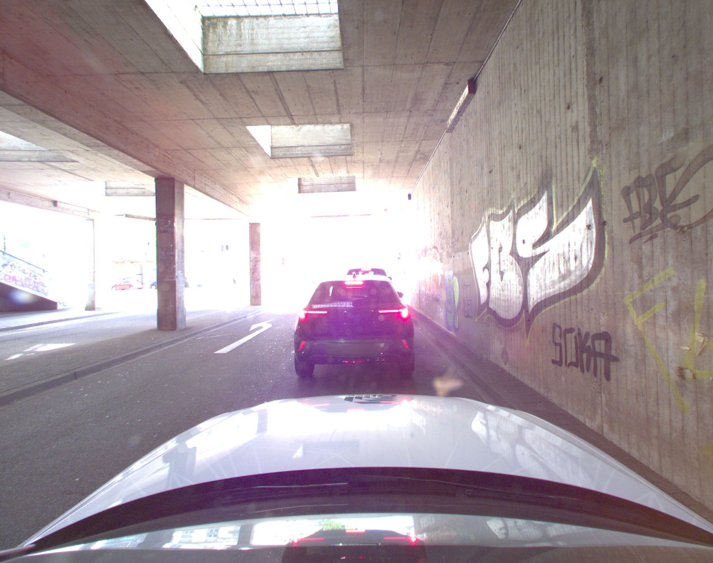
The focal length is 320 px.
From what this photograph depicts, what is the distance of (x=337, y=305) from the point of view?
14.6 feet

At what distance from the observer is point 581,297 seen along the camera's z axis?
9.69ft

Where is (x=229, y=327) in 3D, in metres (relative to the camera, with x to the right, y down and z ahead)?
(-3.71, 1.34, 9.56)

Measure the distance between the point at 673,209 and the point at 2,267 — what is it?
20377mm

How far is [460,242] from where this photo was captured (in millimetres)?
6702

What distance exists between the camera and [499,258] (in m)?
4.75

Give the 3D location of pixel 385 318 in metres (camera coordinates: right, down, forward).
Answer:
(0.41, 0.50, 4.47)

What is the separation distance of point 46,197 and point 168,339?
36.4 feet

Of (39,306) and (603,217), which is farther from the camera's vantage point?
(39,306)

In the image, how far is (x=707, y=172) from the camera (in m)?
1.82

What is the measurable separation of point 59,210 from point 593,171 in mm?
18940

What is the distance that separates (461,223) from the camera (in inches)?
260

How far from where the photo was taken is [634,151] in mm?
2322

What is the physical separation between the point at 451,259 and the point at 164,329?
25.0 feet

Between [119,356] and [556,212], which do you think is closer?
[556,212]

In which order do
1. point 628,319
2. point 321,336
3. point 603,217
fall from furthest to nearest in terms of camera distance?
1. point 321,336
2. point 603,217
3. point 628,319

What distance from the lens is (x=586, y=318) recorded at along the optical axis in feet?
9.55

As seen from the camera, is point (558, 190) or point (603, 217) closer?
point (603, 217)

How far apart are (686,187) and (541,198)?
5.48 ft

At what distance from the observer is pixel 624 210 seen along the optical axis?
244 centimetres

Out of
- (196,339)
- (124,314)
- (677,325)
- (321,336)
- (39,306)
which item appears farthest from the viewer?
(39,306)

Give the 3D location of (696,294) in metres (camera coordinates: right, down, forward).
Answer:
(2.12, 0.08, 1.92)

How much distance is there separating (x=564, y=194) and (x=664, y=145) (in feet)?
3.53
